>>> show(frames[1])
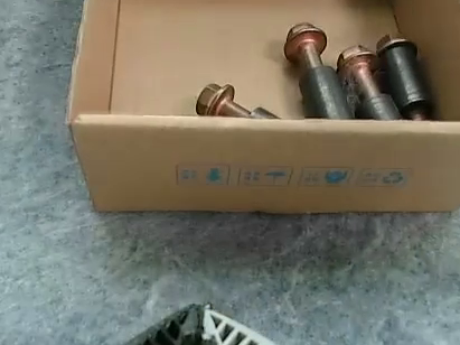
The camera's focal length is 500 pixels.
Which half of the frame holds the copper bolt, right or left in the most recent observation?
right
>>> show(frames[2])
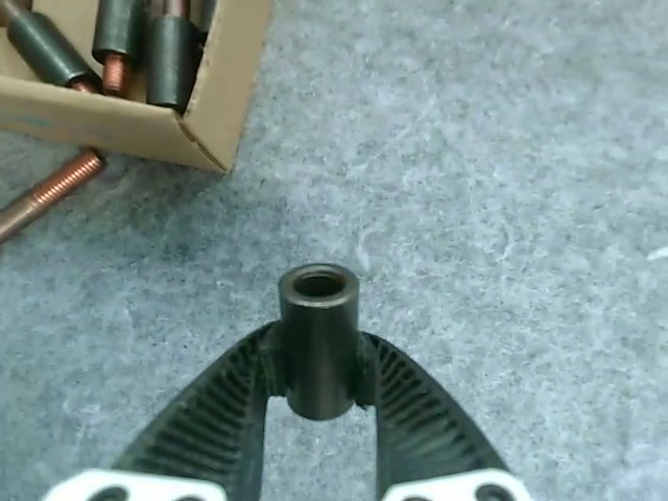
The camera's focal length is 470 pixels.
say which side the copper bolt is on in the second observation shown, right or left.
left
